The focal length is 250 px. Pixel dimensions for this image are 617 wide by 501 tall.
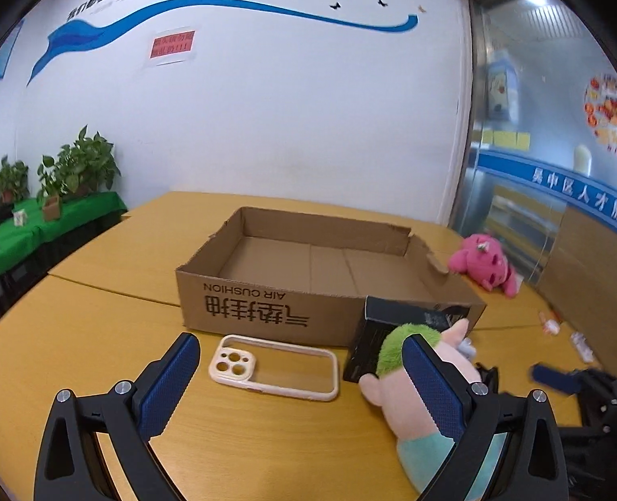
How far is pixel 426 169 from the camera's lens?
40.80 inches

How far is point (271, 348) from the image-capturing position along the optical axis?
0.271 m

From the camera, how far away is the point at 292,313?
269 millimetres

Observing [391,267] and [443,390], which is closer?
[443,390]

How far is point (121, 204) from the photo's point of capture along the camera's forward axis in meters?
1.052

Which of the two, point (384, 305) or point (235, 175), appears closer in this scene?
point (384, 305)

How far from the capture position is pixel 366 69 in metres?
0.861

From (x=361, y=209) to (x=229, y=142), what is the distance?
67.5 cm

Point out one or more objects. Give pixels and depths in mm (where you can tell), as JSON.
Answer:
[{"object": "yellow wooden table", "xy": [103, 336], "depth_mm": 214}, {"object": "clear phone case", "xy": [274, 366]}]

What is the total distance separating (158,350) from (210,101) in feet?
3.574

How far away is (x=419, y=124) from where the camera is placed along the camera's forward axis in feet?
3.129

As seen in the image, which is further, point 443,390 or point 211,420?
point 211,420

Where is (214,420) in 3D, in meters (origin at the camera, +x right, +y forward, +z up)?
(-0.083, 0.170, -0.151)

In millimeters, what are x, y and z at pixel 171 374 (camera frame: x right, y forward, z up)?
(-53, 76, -47)

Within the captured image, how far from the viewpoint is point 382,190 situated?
1.083m

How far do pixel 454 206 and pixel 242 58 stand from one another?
1230mm

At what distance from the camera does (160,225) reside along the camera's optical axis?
0.556m

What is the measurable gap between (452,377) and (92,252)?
59.7 centimetres
